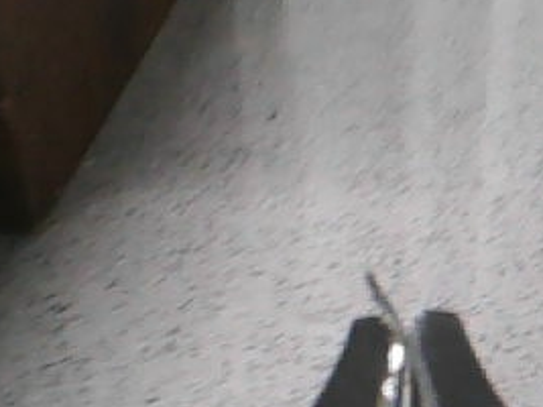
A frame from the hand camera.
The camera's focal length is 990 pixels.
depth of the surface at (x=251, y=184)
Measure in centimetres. 37.3 centimetres
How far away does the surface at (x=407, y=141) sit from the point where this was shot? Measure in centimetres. 38.6 centimetres
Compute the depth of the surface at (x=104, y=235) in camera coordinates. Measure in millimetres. 356 millimetres
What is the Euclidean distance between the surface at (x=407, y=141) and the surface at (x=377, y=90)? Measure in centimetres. 3.7 centimetres
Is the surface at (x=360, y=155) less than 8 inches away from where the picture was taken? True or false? false
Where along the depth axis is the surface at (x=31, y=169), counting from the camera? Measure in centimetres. 34.8 centimetres
